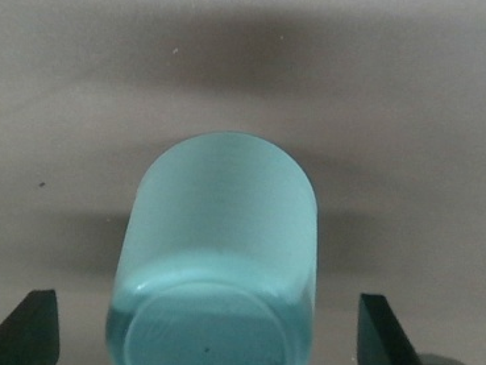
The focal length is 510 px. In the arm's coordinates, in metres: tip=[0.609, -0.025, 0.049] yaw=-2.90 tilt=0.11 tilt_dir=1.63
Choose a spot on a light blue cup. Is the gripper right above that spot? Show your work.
Light blue cup: pixel (210, 323)
Spot straight below the gripper: (213, 306)
Gap right in the image ≈ 0.002 m
Gap up in the image ≈ 0.015 m (as if seen from straight overhead; perspective puts the point's pixel below the landing spot)
Image right, in the arm's axes = (cos(yaw), sin(yaw)) = (cos(-2.90), sin(-2.90)) = (-0.971, -0.239)
Image up, in the arm's axes = (-sin(yaw), cos(yaw)) = (0.239, -0.971)
Move = gap right * image right + gap up * image up = 0.002 * (-0.971, -0.239) + 0.015 * (0.239, -0.971) = (0.002, -0.015) m
Target = tip + move = (0.609, -0.025) + (0.002, -0.015) = (0.611, -0.040) m
Length of the move = sqrt(0.002^2 + (-0.015)^2) = 0.015 m
Lined up (within 0.02 m)? 0.015 < 0.02, so yes
